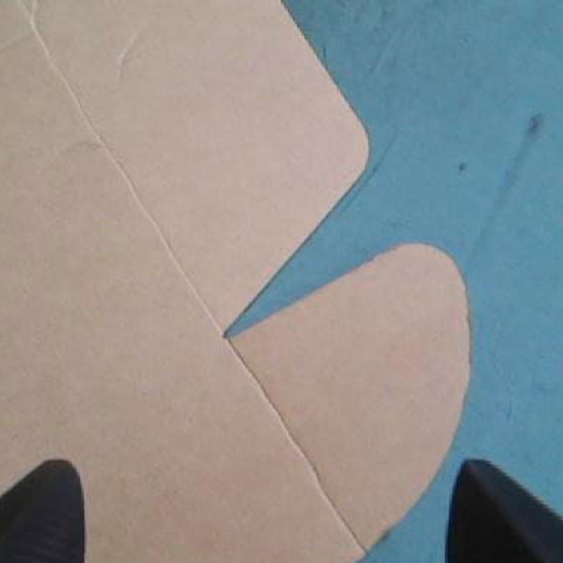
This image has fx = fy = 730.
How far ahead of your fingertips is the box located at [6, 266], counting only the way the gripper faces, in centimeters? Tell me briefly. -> The axial distance from the jaws to the box located at [6, 266] is 18.4 centimeters.
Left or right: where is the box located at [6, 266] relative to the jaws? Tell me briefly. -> From the hand's current position, the box located at [6, 266] is to the left.
